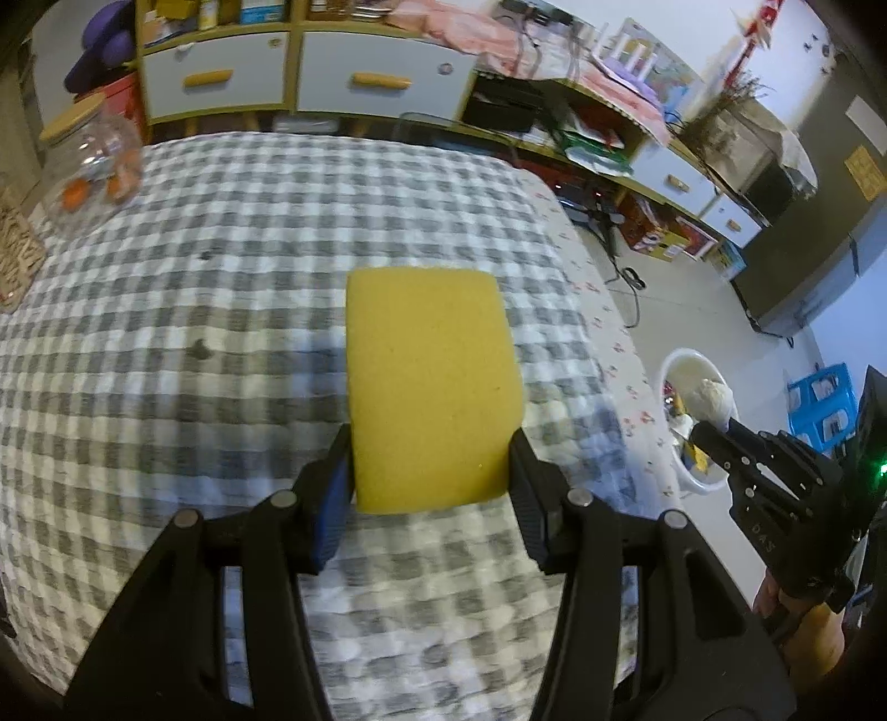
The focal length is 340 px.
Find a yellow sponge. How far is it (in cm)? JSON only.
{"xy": [436, 389], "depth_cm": 10.7}
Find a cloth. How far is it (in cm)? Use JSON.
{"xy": [173, 346], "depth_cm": 18.2}
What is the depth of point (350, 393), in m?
0.104
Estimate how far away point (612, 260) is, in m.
0.909
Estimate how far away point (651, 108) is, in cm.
62.8
